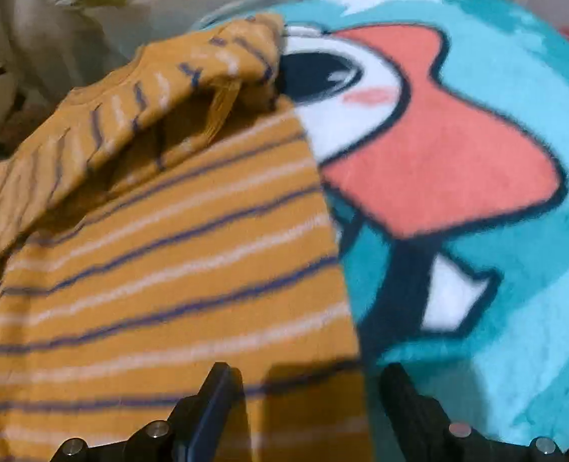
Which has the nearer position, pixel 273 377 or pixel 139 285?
pixel 273 377

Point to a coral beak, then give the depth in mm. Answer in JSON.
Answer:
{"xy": [438, 142], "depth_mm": 177}

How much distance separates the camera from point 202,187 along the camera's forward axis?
18.6cm

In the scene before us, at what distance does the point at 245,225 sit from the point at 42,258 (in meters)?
0.174

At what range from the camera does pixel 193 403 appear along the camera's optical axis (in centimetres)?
8.3

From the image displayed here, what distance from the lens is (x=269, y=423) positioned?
0.351ft

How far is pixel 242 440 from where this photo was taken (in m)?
0.105

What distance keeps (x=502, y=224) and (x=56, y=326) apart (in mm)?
287

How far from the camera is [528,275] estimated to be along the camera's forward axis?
12.6 centimetres

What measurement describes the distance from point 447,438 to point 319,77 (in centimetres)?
24.7

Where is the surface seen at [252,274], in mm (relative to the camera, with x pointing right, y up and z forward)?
(-15, -21, 147)

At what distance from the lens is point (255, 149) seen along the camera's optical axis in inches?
7.52

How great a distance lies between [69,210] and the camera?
0.196m

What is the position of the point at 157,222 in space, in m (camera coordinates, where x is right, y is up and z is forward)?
(-0.078, 0.008, 0.181)

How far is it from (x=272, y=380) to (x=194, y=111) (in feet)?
0.582

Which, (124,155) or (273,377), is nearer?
(273,377)

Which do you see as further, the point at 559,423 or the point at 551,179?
the point at 551,179

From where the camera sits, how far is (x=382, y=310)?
0.134m
